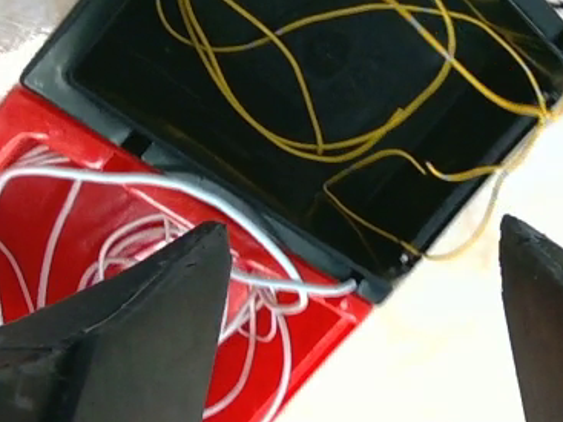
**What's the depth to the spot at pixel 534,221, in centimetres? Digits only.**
32.4

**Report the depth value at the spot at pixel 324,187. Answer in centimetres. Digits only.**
28.1

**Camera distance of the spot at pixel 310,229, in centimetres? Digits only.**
20.9

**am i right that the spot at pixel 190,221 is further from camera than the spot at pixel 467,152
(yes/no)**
no

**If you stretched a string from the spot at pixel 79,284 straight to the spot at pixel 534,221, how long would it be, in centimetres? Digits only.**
23.5

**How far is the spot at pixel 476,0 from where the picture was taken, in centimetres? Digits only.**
20.9

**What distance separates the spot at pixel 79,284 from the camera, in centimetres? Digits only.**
27.5

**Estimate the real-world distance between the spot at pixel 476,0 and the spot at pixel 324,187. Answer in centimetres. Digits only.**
11.1

